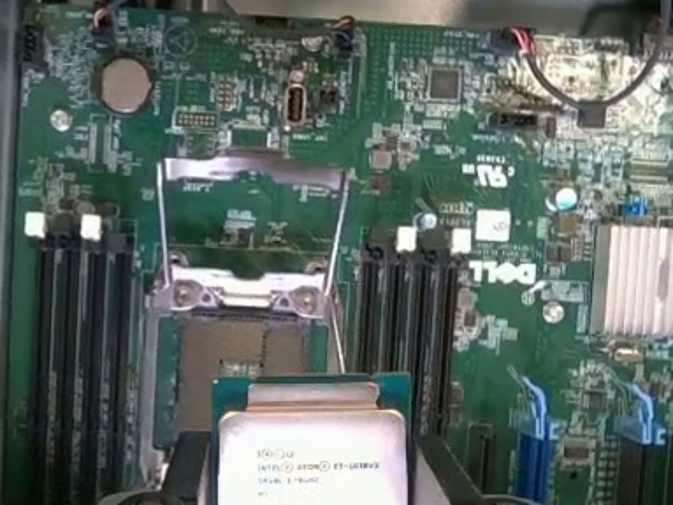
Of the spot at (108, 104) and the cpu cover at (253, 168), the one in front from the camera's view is the cpu cover at (253, 168).
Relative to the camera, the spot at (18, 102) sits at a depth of 25.1cm.
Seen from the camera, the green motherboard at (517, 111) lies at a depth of 27.5cm.
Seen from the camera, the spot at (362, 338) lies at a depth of 26.7cm.
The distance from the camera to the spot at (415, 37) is 26.9cm.
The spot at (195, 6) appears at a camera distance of 27.3cm.
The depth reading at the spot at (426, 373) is 27.2cm.
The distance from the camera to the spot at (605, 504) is 28.7cm.
